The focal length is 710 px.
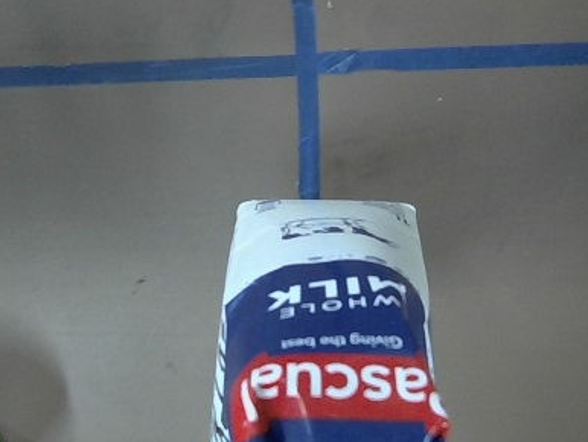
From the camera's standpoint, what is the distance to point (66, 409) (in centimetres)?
40.4

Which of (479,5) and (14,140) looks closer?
(479,5)

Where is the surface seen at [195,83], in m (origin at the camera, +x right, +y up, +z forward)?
(-0.047, 0.066, 0.345)

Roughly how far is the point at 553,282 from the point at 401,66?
0.13m

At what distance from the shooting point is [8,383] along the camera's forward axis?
0.40 meters

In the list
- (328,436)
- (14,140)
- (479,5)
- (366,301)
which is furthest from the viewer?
(14,140)

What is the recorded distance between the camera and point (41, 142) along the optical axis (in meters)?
0.36

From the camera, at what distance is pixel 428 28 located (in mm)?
328

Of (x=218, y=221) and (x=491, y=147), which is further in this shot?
(x=218, y=221)

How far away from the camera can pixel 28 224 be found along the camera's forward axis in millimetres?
373

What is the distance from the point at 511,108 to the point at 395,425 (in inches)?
9.04

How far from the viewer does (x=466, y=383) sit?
0.38m

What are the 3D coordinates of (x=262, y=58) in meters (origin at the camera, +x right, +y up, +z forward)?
(-0.015, 0.076, 0.339)

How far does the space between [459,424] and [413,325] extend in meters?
0.24

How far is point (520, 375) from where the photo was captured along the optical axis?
37.2 cm

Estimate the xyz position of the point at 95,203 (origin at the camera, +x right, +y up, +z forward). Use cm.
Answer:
(-10.2, 0.9, 36.6)

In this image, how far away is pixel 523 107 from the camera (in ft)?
1.10

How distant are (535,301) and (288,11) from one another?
0.19m

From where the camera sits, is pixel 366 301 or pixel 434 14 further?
pixel 434 14

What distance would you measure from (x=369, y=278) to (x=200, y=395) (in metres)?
0.24

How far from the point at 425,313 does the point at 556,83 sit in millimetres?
185

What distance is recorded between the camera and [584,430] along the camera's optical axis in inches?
14.89

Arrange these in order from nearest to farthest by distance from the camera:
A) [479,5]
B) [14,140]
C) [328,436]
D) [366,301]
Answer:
[328,436] → [366,301] → [479,5] → [14,140]
